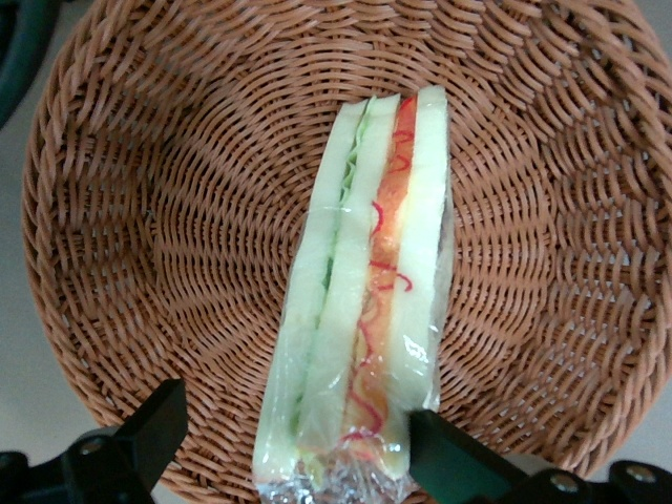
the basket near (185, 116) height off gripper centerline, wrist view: 11.6 centimeters up
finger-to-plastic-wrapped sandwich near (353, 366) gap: 3.1 centimeters
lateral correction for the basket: left
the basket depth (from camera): 21.1 centimeters
